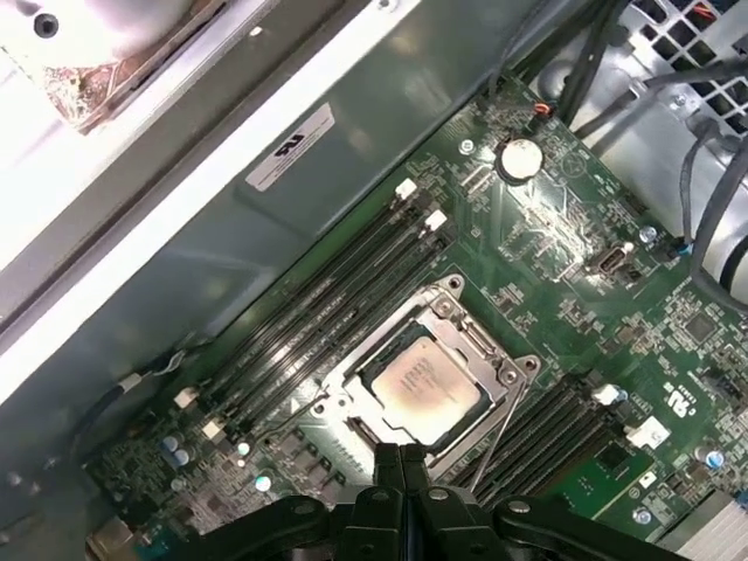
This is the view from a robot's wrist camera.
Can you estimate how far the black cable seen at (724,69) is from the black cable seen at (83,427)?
approximately 321 mm

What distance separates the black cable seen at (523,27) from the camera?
approximately 203 mm

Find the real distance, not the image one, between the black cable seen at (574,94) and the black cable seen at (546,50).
approximately 29 mm

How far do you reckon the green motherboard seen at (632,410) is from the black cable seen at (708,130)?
approximately 151 mm

